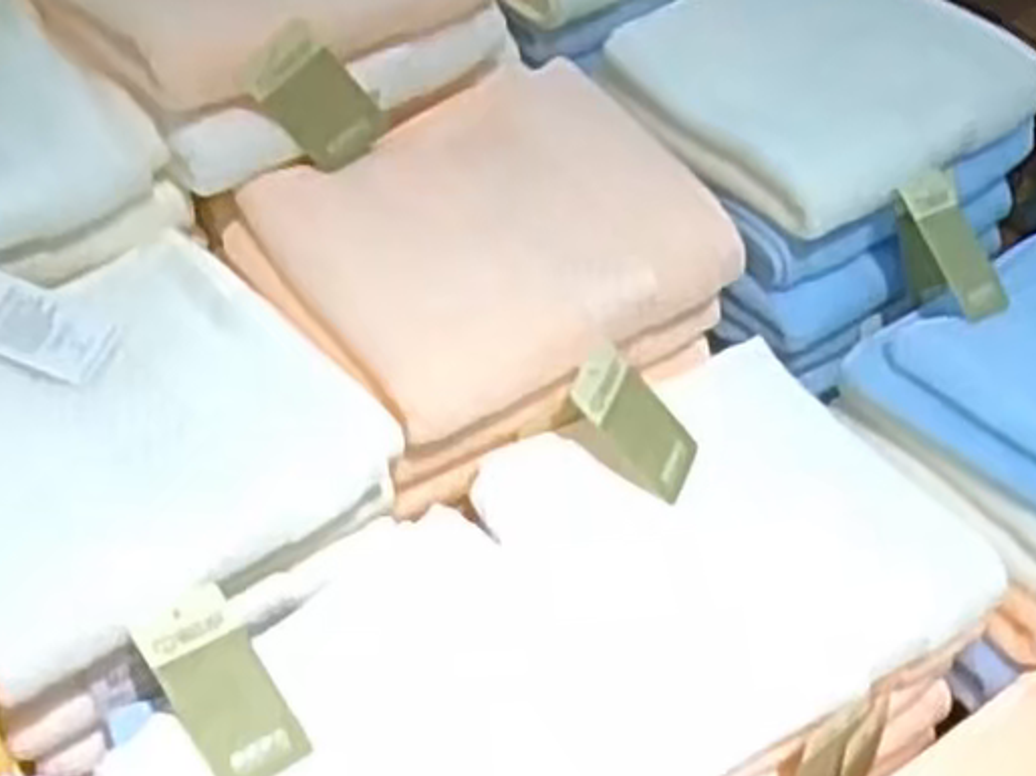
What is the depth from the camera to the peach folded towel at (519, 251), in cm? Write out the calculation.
Edges: (320, 323), (670, 153)
True size across the view ≈ 18.3 cm
Apparent size = √((670 - 320)² + (323 - 153)²) = 389 px
Focal length ≈ 1470 px
Depth = focal length × true size / apparent size = 1470 × 18.3 / 389 = 69.2 cm
